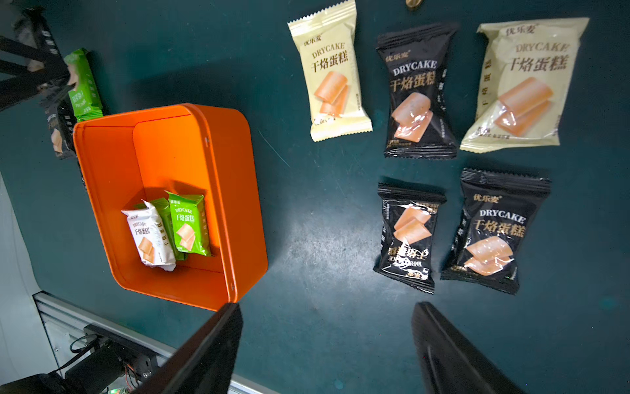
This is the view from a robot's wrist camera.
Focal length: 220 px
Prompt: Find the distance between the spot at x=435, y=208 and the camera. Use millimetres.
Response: Around 174 millimetres.

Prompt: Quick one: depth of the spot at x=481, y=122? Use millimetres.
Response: Around 152 millimetres.

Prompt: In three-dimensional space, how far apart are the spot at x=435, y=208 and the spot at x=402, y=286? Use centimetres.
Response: It's about 8.3 centimetres.

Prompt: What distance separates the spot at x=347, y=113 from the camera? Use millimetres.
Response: Depth: 185 millimetres.

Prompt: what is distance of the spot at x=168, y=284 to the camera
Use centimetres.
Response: About 27.0 centimetres from the camera.

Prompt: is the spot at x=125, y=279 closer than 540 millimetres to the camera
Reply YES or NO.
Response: YES

